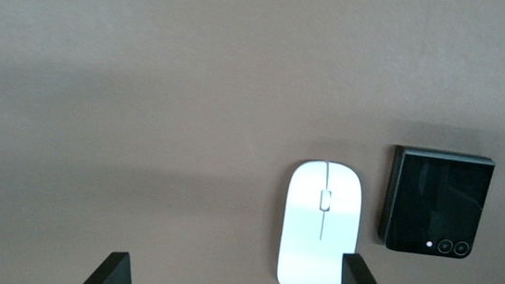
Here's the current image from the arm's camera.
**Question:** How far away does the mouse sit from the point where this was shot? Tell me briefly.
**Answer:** About 269mm from the camera.

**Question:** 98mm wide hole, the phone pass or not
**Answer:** yes

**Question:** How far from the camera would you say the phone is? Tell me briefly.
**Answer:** Close to 276mm.

